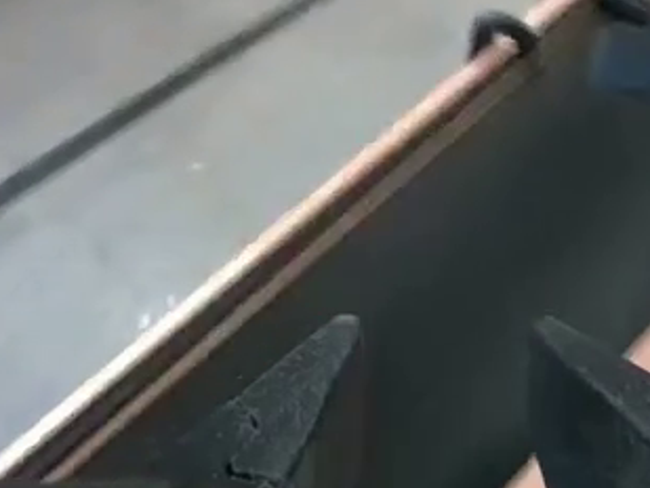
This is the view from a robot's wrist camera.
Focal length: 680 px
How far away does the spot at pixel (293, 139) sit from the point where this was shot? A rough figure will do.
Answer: 1.8 metres.
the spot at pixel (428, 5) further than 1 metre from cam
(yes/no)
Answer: Yes.
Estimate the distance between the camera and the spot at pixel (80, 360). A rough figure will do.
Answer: 1.5 metres.
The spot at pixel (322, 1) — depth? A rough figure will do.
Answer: 2.1 metres.
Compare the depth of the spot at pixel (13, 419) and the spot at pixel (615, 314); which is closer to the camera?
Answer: The spot at pixel (615, 314).
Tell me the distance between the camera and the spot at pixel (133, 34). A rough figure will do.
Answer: 2.1 metres.
